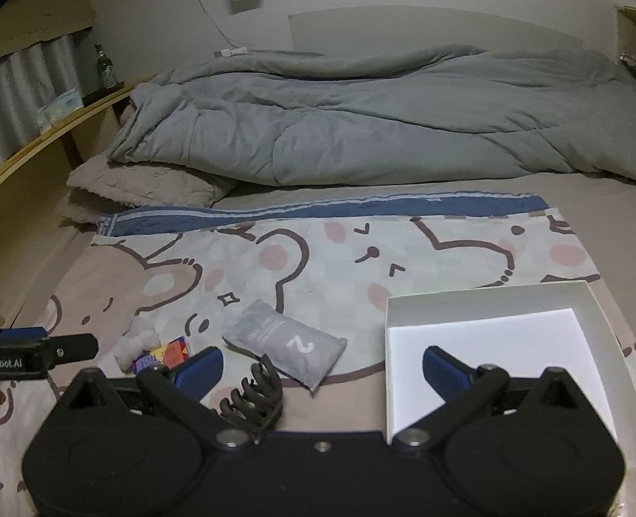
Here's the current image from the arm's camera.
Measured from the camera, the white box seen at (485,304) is 319 millimeters away.
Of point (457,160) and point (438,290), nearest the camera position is point (438,290).
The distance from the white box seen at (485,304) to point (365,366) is 157 millimeters.
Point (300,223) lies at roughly 494 millimeters from the camera.
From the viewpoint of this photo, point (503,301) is 313 millimeters away.
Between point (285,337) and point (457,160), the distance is 499 millimeters.
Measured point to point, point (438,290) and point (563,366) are 197 millimeters apart.
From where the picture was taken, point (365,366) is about 321 millimeters away.
